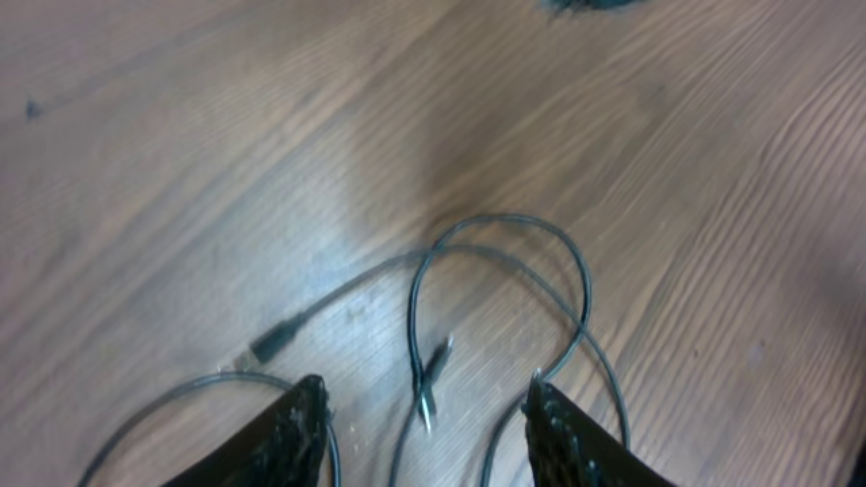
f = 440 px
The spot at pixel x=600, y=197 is 0.000 m above the table.
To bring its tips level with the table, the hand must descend 0.195 m.
